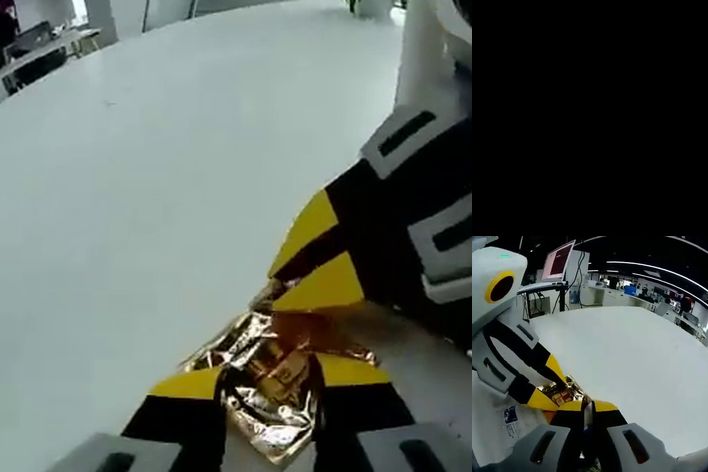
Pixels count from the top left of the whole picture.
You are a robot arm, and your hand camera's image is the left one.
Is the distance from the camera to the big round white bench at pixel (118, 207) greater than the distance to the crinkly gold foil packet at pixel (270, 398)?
Yes
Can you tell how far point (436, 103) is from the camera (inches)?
3.7 inches
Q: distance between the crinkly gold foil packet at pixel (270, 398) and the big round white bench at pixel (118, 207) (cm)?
16.9 centimeters
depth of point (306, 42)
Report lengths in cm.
46.7 centimeters
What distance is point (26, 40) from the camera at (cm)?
222.5 centimeters
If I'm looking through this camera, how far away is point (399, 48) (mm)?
436 millimeters
